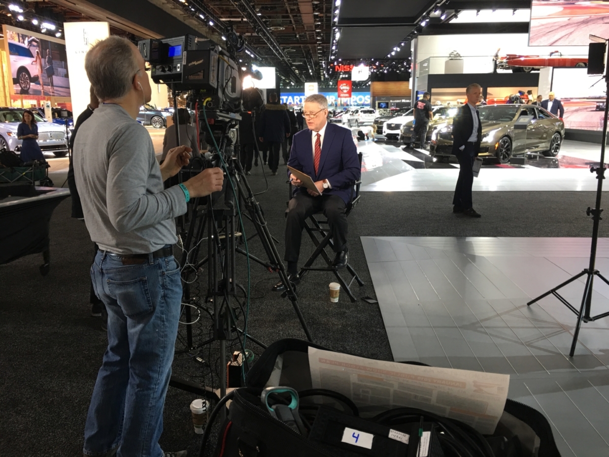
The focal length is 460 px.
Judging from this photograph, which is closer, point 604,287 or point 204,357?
point 204,357

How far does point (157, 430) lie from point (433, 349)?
1.64 meters

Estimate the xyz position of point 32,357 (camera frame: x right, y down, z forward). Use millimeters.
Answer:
(-1518, 720, 2568)

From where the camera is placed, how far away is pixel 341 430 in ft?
3.49

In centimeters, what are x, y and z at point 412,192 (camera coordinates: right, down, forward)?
(171, -56, 727)

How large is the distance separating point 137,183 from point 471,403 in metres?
1.06

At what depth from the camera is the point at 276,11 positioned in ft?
58.3

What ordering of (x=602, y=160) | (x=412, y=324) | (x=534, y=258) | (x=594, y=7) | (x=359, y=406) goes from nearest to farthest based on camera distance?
(x=359, y=406), (x=602, y=160), (x=412, y=324), (x=534, y=258), (x=594, y=7)

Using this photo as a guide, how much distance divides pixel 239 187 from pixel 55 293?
7.03ft

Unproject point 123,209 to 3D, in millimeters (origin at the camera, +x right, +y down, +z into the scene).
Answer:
(-498, -52, 1269)

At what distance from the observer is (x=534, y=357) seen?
2527 millimetres

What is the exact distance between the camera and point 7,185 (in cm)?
403

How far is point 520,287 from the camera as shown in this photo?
350cm

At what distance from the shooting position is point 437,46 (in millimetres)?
19734

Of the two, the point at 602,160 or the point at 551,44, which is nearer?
the point at 602,160

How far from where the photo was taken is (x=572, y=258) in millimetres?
4137

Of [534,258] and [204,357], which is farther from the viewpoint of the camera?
[534,258]

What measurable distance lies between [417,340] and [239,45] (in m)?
1.89

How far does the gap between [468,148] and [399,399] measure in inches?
194

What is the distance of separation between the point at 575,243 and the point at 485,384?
4100 millimetres

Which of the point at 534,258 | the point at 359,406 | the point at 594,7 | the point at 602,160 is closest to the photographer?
the point at 359,406

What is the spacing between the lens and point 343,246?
3.37 m

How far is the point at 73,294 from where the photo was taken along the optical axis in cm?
344
